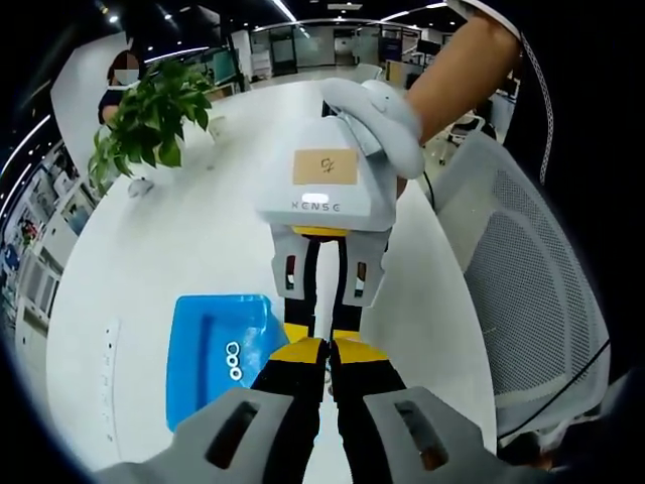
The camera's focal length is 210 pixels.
**Question:** Image-space vertical direction needed to move the blue container @ [207, 322] onto the tan sticker @ [316, 166]: up or down?
**Answer:** up

**Question:** To get to the blue container @ [207, 322], which way along the depth axis does the tan sticker @ [316, 166] move, closer to the camera or farther from it?
**Answer:** farther

**Question:** The tan sticker @ [316, 166] is the destination. Which way should the blue container @ [207, 322] be pushed: left or right?
**Answer:** right

